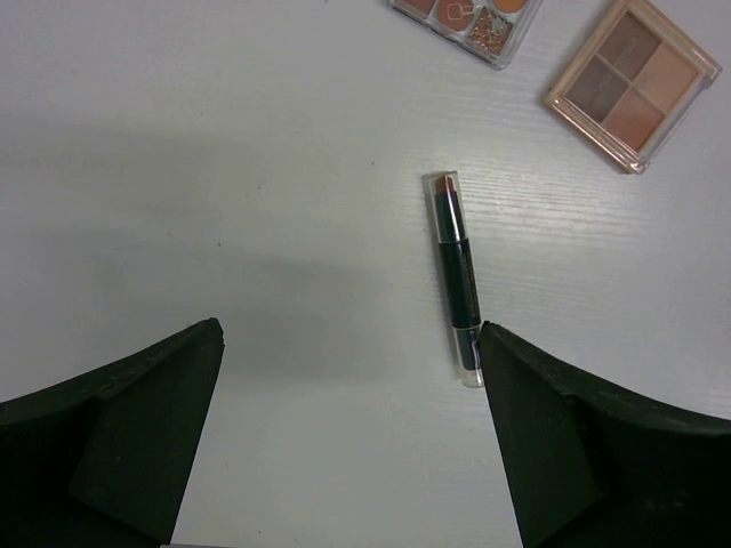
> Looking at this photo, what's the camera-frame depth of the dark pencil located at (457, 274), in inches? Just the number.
9.5
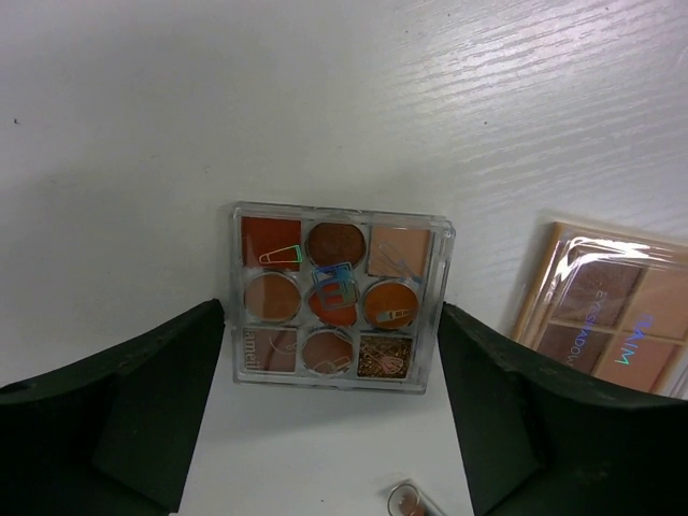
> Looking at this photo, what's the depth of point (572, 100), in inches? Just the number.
4.9
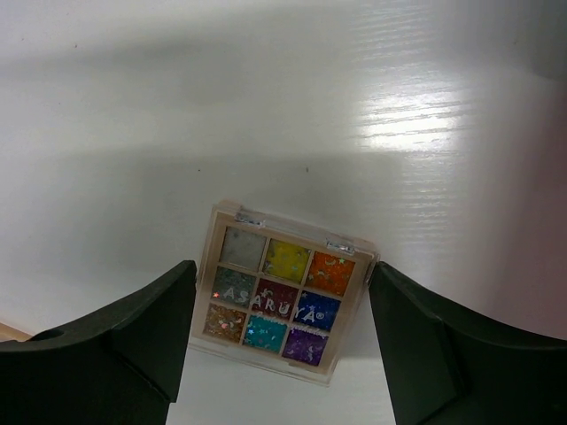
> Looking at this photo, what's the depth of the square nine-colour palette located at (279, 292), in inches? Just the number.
5.7
